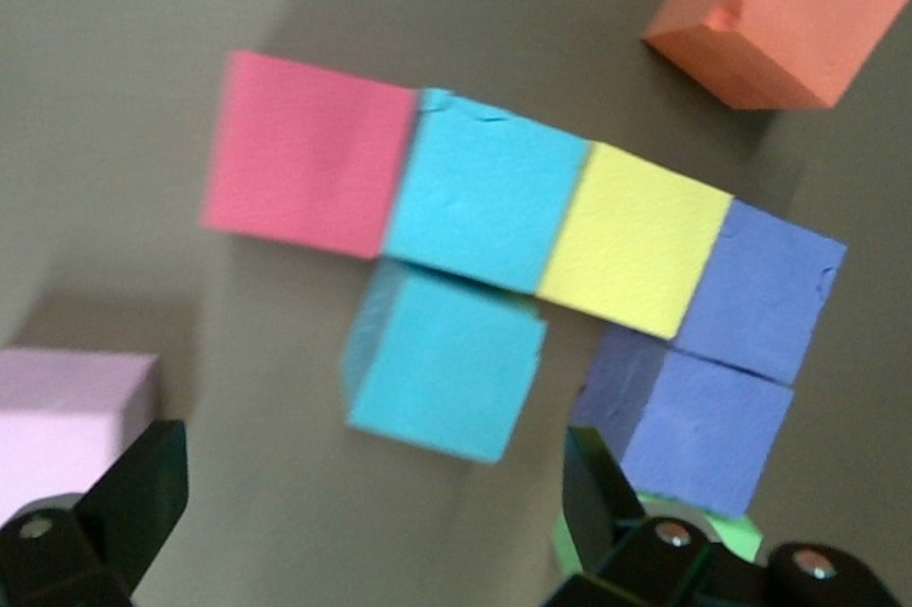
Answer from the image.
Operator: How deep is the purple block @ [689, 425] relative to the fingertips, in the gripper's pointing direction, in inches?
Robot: 3.5 inches
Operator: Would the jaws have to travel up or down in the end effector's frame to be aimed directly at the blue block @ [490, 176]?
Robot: Up
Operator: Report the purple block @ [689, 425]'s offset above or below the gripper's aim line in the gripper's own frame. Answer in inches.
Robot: Down by 1.1 inches
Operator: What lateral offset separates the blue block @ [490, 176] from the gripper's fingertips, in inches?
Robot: Right by 1.4 inches
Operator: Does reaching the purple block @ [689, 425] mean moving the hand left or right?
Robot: Right
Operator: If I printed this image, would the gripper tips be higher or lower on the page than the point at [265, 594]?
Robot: Higher
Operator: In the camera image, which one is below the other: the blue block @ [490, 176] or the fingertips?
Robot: The fingertips
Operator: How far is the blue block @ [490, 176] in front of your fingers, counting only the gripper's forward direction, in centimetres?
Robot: 6.4 centimetres
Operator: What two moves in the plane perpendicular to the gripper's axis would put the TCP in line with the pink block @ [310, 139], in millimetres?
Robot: Left by 25 millimetres, up by 83 millimetres
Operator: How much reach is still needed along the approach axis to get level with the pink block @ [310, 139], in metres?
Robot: 0.055 metres
